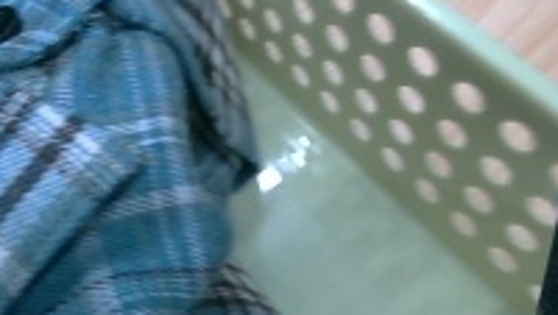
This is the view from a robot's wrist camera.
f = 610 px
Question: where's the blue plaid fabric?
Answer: in the green basket

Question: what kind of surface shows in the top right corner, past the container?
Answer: a light wood-look surface

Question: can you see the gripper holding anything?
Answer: no, not that i can see

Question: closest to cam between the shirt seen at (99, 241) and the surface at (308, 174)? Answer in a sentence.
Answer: That would be the shirt seen at (99, 241).

